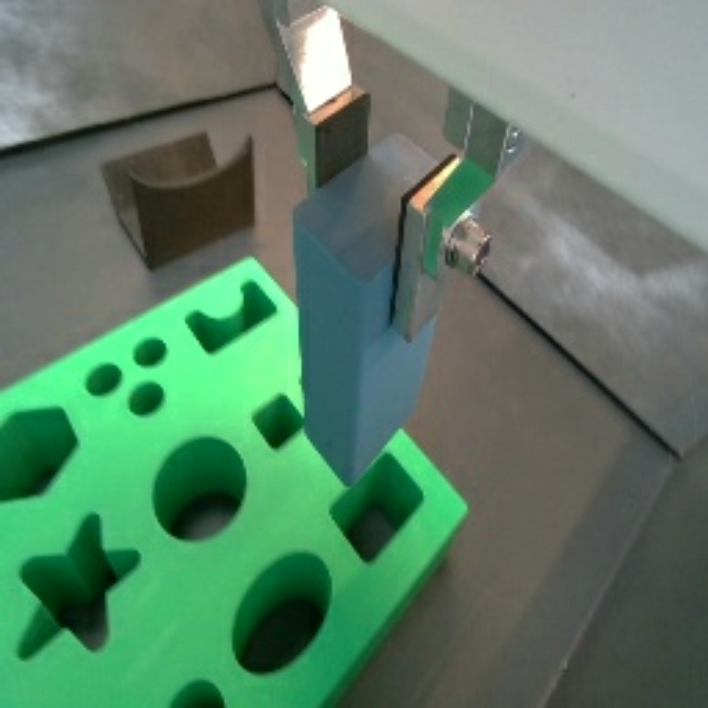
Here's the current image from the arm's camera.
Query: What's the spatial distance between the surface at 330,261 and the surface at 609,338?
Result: 14.8 inches
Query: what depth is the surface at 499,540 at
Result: 12.2 inches
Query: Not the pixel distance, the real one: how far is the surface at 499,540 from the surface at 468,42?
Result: 11.4 inches
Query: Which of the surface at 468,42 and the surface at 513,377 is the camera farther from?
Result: the surface at 513,377
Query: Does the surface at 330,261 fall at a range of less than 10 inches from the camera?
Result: yes
